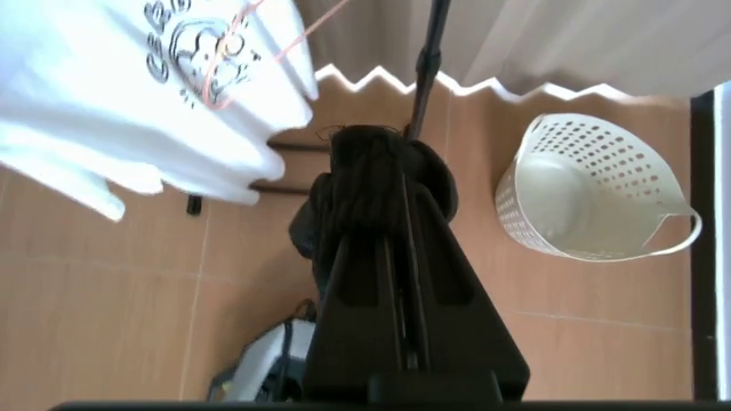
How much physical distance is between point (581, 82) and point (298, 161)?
3.425 ft

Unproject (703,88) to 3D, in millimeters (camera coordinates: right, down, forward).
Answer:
(1151, -411, 1243)

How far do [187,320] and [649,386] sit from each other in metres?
1.606

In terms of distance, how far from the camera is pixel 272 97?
82.5 centimetres

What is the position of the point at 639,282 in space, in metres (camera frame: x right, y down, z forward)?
(0.970, 0.261, 1.297)

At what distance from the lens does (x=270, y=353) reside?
3.338ft

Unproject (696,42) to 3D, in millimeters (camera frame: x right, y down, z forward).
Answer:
(914, -459, 1007)

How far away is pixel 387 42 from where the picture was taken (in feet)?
3.708

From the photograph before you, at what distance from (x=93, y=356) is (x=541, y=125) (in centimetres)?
165.1

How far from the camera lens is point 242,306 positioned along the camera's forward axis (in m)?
1.300

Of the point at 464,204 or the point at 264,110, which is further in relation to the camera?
the point at 464,204

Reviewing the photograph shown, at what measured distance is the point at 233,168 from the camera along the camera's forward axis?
0.871m

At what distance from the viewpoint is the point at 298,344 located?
3.332 ft

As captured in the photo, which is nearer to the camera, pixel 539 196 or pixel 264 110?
pixel 264 110

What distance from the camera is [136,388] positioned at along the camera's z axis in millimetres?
1254

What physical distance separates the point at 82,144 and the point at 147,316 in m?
1.031

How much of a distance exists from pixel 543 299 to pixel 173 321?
1301 millimetres

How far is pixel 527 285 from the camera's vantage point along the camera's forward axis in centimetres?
130.0

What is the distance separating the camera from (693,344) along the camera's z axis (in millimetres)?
1252

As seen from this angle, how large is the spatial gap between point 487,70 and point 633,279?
0.898 m

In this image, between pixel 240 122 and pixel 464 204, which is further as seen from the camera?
pixel 464 204
